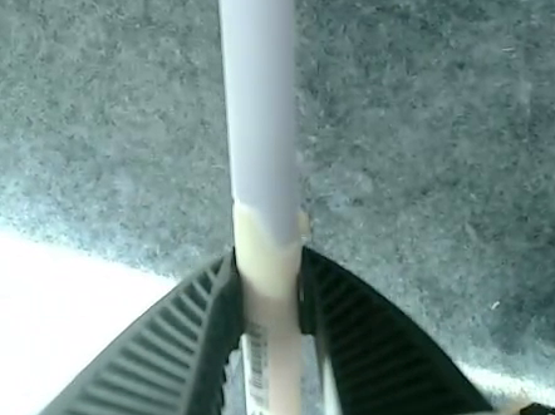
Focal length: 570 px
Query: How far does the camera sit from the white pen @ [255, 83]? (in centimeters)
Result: Depth: 10.6 centimeters.
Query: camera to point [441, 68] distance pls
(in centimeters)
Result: I'd estimate 22.7 centimeters.
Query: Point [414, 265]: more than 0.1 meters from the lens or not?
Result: Yes.
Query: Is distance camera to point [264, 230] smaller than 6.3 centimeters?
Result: No.
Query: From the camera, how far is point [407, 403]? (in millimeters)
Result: I'd estimate 86 millimeters.
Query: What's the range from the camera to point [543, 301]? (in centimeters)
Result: 23.0 centimeters or so.
